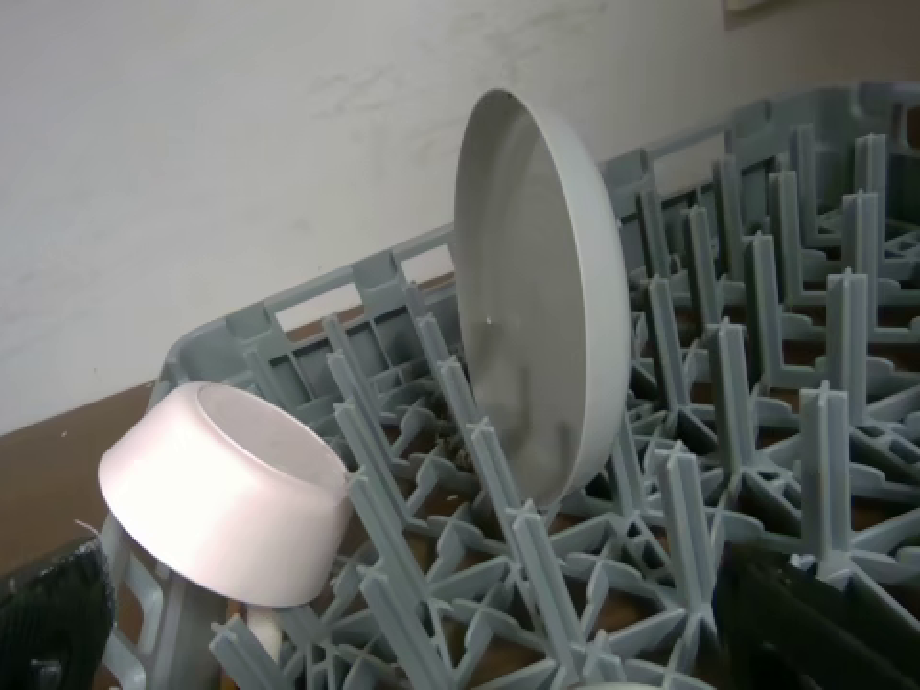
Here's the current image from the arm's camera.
- lateral correction for the white plate @ [522, 328]: right
- the white plate @ [522, 328] z-depth (centimeters): 33.4
